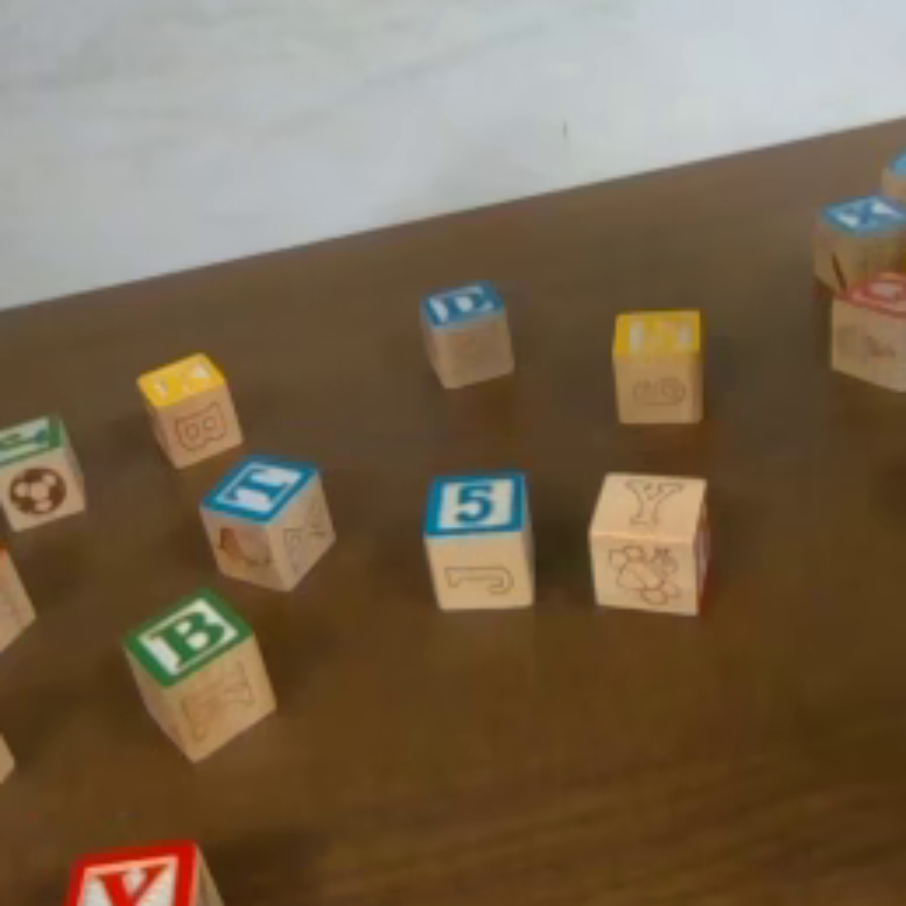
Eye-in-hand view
In the real scene, the green block at (197, 627) and the plain block at (648, 522) are separated by 5.2 in, point to point.
A gripper closing on the plain block at (648, 522) needs an opening of about 1.3 in.
To grasp the blue-lettered cube at (477, 501), the gripper must open about 1.2 in.
